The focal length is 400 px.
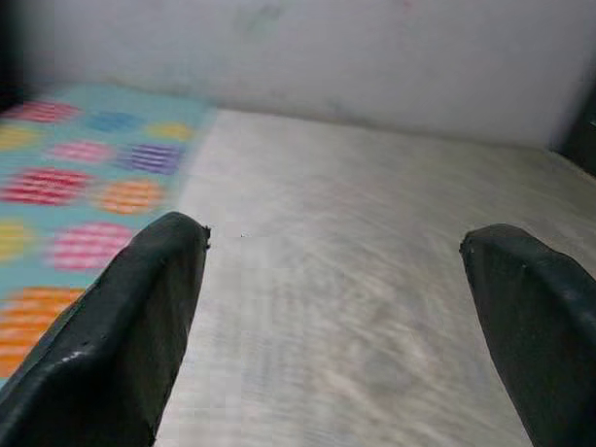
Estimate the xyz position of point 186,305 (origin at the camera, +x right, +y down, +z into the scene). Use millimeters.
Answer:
(-25, 18, 89)

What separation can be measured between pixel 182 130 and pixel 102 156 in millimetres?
242

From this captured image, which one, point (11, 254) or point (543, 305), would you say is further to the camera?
point (11, 254)

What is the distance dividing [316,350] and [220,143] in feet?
2.26

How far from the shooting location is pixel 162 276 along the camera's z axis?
72mm

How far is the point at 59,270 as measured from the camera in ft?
2.00

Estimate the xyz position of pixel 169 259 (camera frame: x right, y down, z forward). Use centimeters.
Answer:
(-2.4, 0.7, 7.6)

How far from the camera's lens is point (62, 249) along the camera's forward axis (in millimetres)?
650

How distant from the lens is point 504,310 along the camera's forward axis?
0.281 ft

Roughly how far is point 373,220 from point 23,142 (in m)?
0.81

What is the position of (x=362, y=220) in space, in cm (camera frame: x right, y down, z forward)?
(13.9, -0.7, 85.8)

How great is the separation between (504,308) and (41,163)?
0.97m

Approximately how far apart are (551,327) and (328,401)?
474mm

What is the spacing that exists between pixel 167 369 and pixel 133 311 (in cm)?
2.3

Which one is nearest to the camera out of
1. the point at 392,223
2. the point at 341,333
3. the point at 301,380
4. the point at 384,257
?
the point at 301,380

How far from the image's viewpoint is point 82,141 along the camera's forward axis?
0.95 metres

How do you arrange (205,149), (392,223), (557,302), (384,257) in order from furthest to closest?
(205,149)
(392,223)
(384,257)
(557,302)

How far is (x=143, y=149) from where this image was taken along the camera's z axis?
0.97 meters

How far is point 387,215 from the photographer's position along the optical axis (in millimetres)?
889

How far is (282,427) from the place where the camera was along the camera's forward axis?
464 mm

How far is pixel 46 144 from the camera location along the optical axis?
91.5 centimetres

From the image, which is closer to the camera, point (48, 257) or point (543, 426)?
point (543, 426)

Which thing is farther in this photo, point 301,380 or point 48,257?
point 48,257
